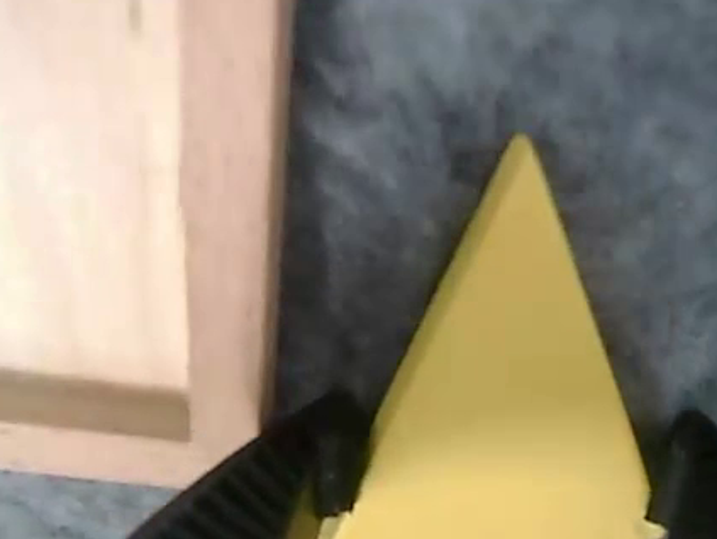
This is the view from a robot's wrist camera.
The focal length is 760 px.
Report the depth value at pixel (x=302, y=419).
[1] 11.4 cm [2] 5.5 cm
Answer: [1] 11.4 cm
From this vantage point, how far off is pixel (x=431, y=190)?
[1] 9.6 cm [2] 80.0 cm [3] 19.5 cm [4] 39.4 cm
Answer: [1] 9.6 cm
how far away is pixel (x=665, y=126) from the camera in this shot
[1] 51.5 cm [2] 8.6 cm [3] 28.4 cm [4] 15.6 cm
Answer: [2] 8.6 cm
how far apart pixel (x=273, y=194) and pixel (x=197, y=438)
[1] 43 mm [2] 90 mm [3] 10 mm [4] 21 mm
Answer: [1] 43 mm
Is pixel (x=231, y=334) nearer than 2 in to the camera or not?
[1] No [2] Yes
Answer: [1] No
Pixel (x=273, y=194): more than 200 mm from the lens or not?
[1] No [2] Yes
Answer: [1] No
